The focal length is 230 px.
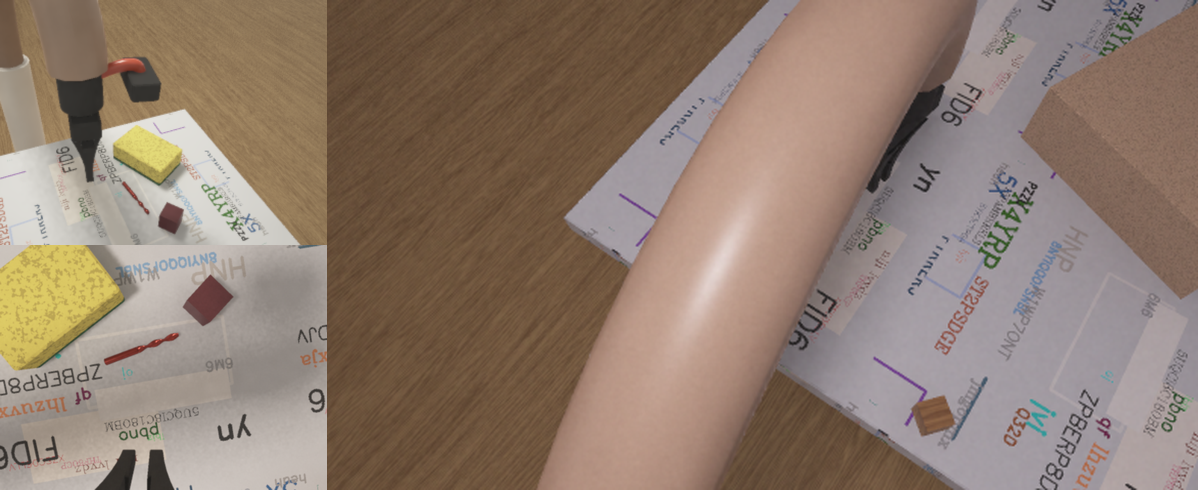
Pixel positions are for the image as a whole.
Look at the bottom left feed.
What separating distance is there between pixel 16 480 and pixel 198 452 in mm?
184

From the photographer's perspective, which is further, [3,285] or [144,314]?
[144,314]

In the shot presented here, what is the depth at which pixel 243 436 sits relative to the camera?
0.238 metres

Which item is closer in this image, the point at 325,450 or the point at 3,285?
the point at 3,285

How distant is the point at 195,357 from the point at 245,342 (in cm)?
5.2

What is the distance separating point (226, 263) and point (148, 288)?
0.080 m

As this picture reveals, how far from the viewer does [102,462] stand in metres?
0.234

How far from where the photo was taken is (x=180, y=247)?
225mm

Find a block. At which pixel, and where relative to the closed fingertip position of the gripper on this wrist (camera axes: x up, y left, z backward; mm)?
[207,300], offset (114, -51, -48)

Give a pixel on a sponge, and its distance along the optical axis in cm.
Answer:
(51, 301), 18.6 cm

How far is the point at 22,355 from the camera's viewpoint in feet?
0.614

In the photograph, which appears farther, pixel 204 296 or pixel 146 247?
pixel 146 247

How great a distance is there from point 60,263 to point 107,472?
195mm

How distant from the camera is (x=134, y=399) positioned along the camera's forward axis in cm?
23.2

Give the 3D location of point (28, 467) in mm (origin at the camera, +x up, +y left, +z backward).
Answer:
(-100, 134, -232)

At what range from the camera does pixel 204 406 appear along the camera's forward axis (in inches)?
9.25

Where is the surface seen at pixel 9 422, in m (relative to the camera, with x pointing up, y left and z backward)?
(-0.054, 0.151, -0.228)

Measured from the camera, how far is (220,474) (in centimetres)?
24.0

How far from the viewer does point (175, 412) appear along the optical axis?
9.22 inches
